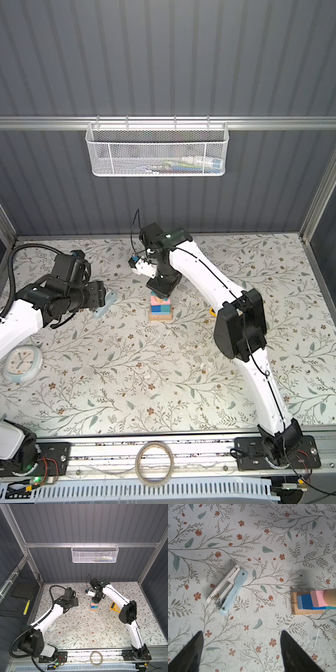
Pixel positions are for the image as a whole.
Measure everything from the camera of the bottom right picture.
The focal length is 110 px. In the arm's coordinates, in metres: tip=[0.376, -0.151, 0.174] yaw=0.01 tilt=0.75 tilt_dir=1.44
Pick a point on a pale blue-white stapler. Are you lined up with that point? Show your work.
Pale blue-white stapler: at (229, 588)
Going straight down, the gripper lands at: (231, 619)
Offset right in the picture ≈ -0.007 m
Offset up in the picture ≈ 0.060 m
Picture right, in the arm's axes = (cos(yaw), sin(yaw)) = (cos(0.01), sin(0.01)) = (1.000, 0.010)
Picture up, in the arm's axes = (-sin(yaw), cos(yaw)) = (-0.010, 1.000)
Move = offset right * picture right + offset up * picture up = -0.007 * (1.000, 0.010) + 0.060 * (-0.010, 1.000) = (-0.008, 0.060) m
New position = tip + move = (0.376, -0.151) + (-0.008, 0.060) = (0.368, -0.091) m
Length of the move = sqrt((-0.008)^2 + 0.060^2) = 0.061 m
Lined up (within 0.02 m)? 0.061 >= 0.02, so no
